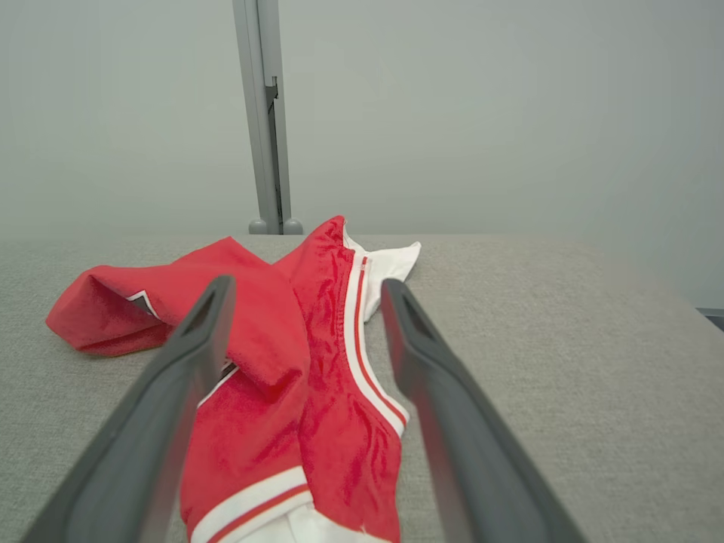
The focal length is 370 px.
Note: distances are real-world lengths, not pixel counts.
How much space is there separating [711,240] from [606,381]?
0.71 m

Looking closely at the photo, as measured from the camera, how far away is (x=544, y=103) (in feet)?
2.04

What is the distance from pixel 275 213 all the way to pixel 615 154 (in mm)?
607

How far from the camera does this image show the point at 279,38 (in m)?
0.56

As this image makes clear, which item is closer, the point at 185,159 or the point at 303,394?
the point at 303,394

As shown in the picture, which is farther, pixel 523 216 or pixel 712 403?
pixel 523 216

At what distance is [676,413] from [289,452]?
243mm

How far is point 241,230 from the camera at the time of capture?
2.408 feet

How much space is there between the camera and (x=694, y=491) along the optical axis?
210 millimetres

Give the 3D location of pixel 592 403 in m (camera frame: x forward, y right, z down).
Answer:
(0.251, 0.145, 0.084)

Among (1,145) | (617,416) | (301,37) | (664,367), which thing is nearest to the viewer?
(617,416)

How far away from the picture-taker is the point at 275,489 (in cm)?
16.7

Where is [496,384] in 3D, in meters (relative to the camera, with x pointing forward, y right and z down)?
(0.258, 0.088, 0.074)

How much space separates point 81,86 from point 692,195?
1098mm

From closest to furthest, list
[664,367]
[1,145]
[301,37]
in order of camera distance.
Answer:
1. [664,367]
2. [301,37]
3. [1,145]

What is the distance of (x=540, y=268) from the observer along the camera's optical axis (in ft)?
1.28

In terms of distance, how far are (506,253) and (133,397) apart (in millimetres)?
404

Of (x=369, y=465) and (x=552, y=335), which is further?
(x=552, y=335)

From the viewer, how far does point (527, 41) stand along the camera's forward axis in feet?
1.88

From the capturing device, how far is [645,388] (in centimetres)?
26.7

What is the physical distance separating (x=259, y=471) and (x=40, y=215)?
0.86 meters

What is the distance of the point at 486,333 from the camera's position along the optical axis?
29.7cm

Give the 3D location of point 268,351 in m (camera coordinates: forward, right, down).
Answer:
(0.212, -0.054, 0.046)
